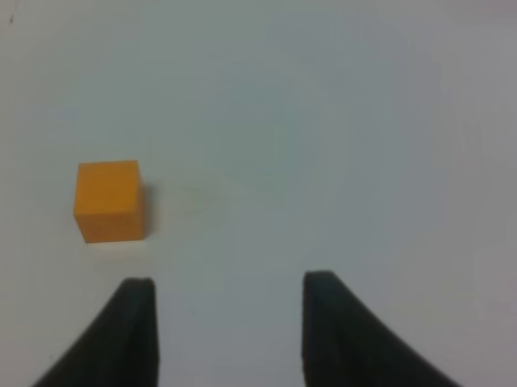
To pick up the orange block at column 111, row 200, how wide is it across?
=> Approx. 1.9in
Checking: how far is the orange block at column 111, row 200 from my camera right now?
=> Approx. 14.7in
